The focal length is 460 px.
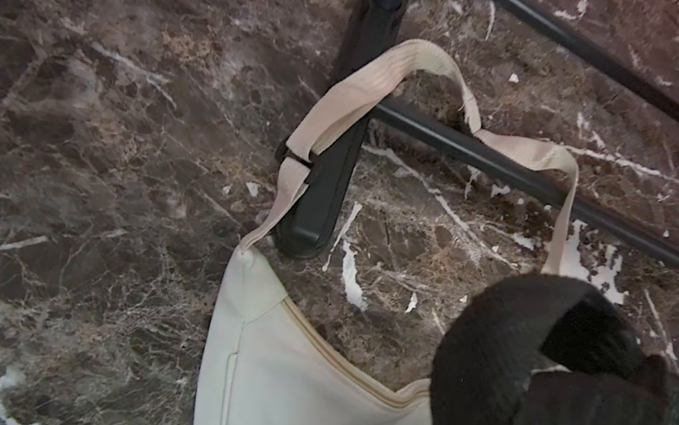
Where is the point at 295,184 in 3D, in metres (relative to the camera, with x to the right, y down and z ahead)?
(-0.025, -0.017, 0.308)

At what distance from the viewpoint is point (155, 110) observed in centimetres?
34.2

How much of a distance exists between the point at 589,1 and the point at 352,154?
0.347m

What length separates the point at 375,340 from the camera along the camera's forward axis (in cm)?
33.9

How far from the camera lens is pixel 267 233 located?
338 mm

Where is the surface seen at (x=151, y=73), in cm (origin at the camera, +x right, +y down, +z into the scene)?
(-12.1, -8.8, 34.7)

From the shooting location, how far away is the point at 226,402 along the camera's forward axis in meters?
0.299

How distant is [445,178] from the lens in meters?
0.378

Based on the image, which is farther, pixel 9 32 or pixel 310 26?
pixel 310 26

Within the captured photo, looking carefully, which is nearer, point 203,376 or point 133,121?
point 203,376

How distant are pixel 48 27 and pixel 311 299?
23.2cm

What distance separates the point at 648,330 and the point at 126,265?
1.452 ft

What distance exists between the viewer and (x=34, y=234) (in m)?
0.313

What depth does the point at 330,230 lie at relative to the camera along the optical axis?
31.8 centimetres

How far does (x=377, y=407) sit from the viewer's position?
312 mm

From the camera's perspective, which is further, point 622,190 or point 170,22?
point 622,190

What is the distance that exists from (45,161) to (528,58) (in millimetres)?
390
